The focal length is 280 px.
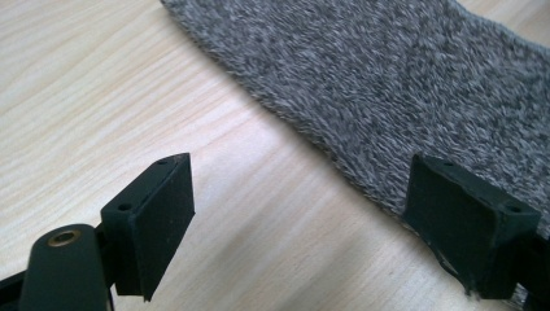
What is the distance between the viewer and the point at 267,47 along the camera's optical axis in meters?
0.17

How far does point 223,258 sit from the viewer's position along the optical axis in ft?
0.40

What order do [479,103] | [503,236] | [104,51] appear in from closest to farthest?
[503,236], [479,103], [104,51]

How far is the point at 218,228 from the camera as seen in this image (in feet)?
0.42

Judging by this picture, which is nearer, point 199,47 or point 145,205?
point 145,205

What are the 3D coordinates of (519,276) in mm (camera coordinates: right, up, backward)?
(56, -28, -64)

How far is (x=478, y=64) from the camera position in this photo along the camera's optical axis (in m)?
0.16

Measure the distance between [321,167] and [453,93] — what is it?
88 millimetres

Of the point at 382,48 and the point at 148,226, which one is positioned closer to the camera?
the point at 148,226

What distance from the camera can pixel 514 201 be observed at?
2.64 inches

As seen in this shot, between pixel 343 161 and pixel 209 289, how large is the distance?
8.3 cm

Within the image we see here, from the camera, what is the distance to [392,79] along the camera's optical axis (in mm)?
161

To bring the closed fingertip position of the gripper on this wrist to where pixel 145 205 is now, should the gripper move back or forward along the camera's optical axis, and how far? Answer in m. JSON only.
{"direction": "back", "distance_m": 0.047}

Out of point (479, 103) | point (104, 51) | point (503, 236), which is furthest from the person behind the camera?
point (104, 51)

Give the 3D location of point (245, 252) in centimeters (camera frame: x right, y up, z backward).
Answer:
(-1.3, -4.2, -12.3)

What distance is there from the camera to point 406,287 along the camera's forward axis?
0.12 metres

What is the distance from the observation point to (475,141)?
143mm

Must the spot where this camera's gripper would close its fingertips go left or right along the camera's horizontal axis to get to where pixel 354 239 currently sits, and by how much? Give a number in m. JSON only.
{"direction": "right", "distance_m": 0.026}

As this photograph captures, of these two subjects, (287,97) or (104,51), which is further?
(104,51)

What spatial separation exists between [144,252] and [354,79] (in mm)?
139

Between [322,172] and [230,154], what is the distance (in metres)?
0.05

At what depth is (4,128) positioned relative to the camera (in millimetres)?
152

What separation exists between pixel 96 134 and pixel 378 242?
152 mm

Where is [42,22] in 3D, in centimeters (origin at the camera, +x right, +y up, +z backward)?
(-15.7, 9.0, -18.9)

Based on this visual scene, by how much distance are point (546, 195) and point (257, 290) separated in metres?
0.14

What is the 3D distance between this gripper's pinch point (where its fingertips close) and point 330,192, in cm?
2.8

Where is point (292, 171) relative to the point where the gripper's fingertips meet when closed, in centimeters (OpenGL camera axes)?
(-0.1, 0.0, -2.6)
